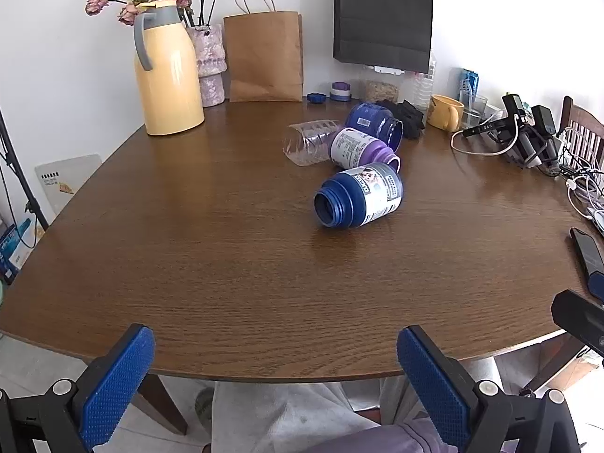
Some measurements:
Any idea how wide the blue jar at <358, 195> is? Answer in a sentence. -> Measured across, the blue jar at <358, 195> comes to 5.8 cm.
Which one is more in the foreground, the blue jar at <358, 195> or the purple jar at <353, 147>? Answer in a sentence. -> In the comparison between the blue jar at <358, 195> and the purple jar at <353, 147>, the closer to the camera is the blue jar.
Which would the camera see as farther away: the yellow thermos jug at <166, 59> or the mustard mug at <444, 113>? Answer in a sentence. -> Of the yellow thermos jug at <166, 59> and the mustard mug at <444, 113>, the more remote from the camera is the mustard mug.
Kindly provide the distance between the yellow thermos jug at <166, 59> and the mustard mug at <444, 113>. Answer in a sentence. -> The mustard mug at <444, 113> lies at a distance from the yellow thermos jug at <166, 59> of about 64.1 cm.
